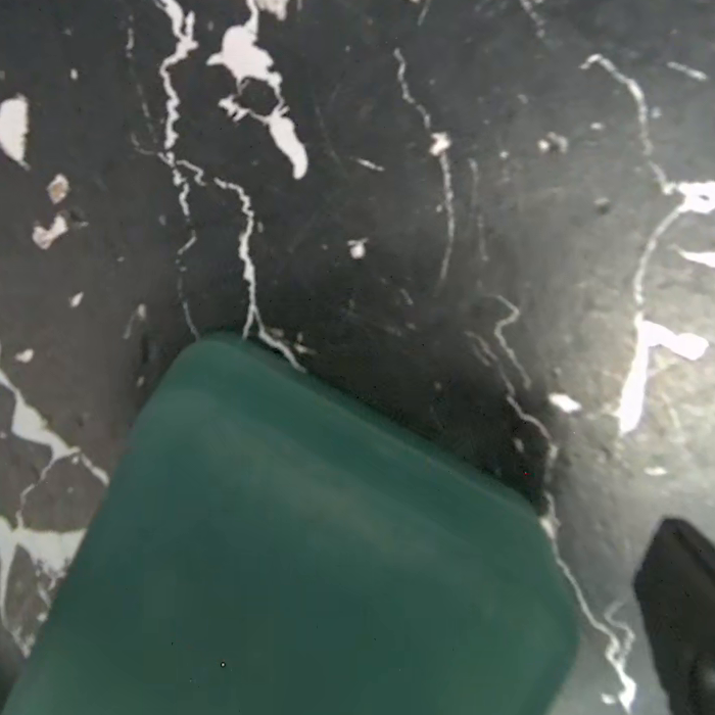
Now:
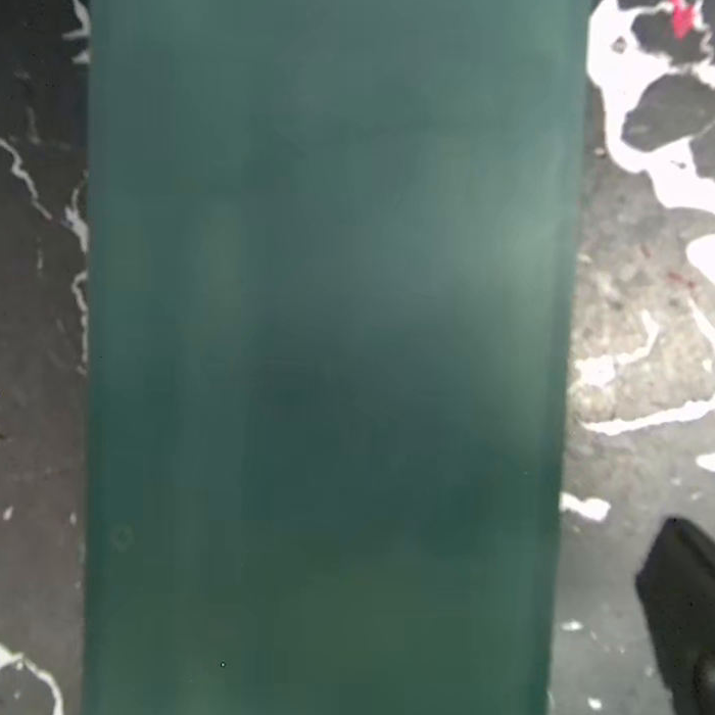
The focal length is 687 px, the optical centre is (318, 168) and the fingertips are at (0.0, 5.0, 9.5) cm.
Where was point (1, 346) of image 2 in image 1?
[84, 127]
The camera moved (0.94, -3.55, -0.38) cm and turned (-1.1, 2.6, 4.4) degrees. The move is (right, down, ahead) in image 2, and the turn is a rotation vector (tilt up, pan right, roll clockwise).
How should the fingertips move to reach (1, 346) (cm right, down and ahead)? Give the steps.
Same point in image 1: (84, 127)
Lens distortion: small
With the camera's turn undone = (84, 127) rotated by (1.1, -2.6, -4.4) degrees = (45, 133)
Parallax in y = 133 - 346 = -213 px
Pixels from centre = 133 - 168 = -35 px
Depth = (focal length * move down - pixels from centre * move ahead) / parallax = (687 * (-3.55) - (-35) * (-0.38)) / (-213) = (-2438.85 - 13.3) / (-213) = -2452.15 / (-213) = 11.5 cm
Right of the camera: about -5.3 cm
Down from the camera: about 2.8 cm
Offset = (right, down, depth) - fingertips = (-5.3, 2.8, 11.5) - (0.0, 5.0, 9.5) = (-5.3, -2.2, 2.0) cm
Between the fingers? no
